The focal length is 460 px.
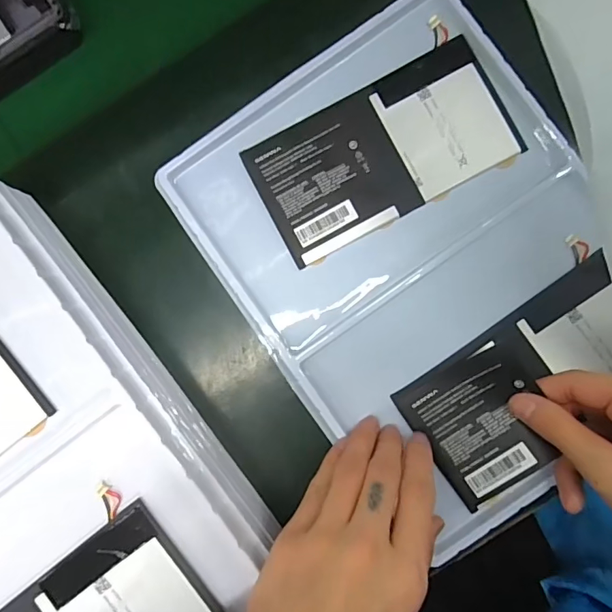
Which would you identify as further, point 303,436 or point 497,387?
point 303,436

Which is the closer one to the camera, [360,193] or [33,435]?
[33,435]

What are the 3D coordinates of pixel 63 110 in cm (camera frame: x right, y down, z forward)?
(-17.7, -14.3, 33.9)

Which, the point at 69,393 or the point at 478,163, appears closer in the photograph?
the point at 69,393

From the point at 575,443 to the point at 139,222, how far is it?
308 mm

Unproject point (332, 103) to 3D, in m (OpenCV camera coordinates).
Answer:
(0.018, -0.140, 0.317)

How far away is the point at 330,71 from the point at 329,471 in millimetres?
260

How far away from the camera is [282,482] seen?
1.048 ft

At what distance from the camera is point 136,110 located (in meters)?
0.33

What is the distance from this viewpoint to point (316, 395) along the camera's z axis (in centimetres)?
30.6

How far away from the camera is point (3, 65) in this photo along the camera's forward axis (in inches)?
12.83

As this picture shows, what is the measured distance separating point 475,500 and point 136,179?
12.31 inches

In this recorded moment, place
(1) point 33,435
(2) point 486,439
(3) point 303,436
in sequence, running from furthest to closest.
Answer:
(3) point 303,436 → (2) point 486,439 → (1) point 33,435

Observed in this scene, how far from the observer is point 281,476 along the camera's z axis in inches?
12.62

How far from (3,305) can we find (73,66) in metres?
0.19

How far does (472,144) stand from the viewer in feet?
1.02

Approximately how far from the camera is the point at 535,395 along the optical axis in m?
0.28

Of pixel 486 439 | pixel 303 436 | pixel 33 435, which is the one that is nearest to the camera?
pixel 33 435

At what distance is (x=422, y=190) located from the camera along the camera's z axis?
31.4cm

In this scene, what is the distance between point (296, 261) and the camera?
1.036ft

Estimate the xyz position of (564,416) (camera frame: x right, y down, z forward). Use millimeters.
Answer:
(151, 65, 267)

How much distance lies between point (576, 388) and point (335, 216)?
0.18 meters

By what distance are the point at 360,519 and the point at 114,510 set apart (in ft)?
0.46
